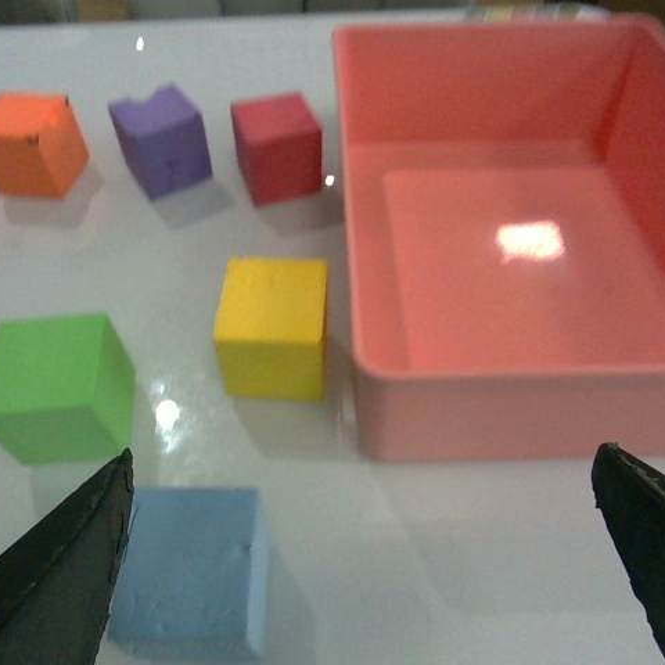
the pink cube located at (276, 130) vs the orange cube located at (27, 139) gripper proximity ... The pink cube.
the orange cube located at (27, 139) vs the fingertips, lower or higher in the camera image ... Higher.
